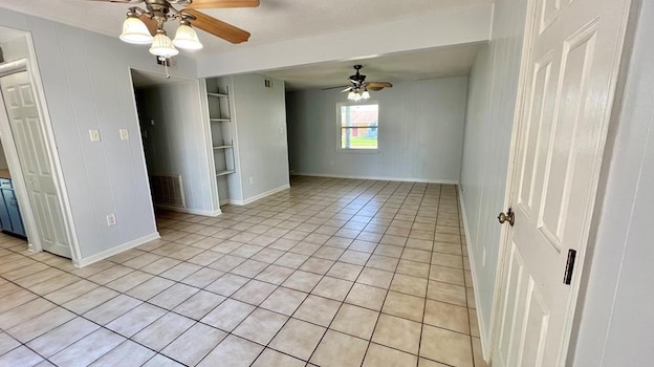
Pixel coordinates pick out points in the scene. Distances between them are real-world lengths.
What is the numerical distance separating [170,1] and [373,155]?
5.64m

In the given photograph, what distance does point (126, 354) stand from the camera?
1.66 metres

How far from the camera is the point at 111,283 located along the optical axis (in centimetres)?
244

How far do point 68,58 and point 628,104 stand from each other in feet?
12.7

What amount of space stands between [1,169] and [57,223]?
6.91ft

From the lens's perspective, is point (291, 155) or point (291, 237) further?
point (291, 155)

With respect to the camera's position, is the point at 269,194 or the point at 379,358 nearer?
the point at 379,358

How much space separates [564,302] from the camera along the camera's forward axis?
693 mm

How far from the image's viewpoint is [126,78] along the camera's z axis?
305cm

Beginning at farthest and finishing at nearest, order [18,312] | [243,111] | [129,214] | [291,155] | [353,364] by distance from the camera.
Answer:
[291,155] → [243,111] → [129,214] → [18,312] → [353,364]

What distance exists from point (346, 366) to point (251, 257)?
5.41 feet

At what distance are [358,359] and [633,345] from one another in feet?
4.62

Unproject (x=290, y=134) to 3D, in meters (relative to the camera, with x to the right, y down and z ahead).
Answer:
(-1.05, -1.42, 7.72)

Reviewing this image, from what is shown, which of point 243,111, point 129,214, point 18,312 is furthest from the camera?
point 243,111

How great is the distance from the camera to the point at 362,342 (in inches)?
67.2

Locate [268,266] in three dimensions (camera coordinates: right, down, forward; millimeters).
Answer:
(-585, 838, 2668)

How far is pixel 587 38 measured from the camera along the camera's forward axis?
658 millimetres

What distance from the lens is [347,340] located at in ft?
5.67

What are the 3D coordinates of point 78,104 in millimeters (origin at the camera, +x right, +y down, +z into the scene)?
(-2516, -800, 2678)

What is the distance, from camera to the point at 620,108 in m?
0.52

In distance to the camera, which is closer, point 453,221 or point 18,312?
point 18,312

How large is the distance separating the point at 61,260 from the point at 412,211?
14.8 feet

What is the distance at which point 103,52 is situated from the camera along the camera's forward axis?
282 cm
